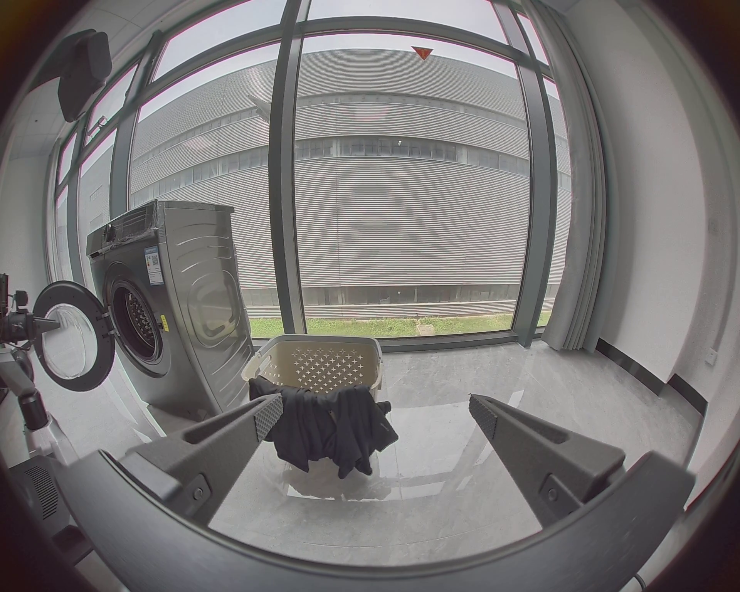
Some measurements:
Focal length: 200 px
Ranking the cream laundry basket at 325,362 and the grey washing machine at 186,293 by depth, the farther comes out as the cream laundry basket.
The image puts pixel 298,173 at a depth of 90.4 centimeters.
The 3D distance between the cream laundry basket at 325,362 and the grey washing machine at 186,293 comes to 51.7 centimeters.
